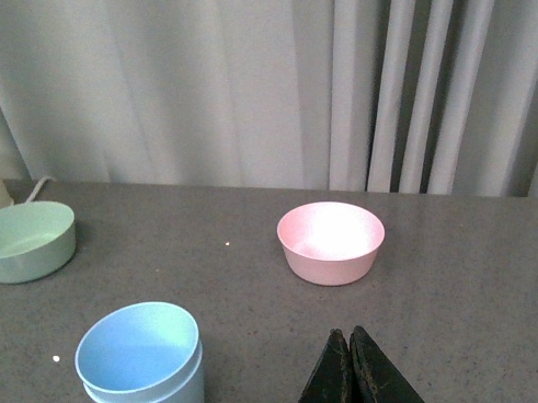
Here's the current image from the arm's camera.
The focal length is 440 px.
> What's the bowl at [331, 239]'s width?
Something like 11.1 centimetres.
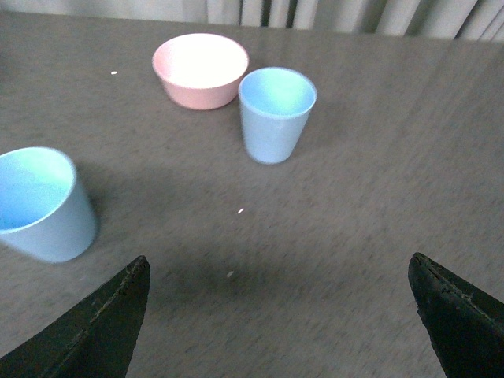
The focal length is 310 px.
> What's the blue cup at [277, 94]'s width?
Something like 6.6 centimetres.
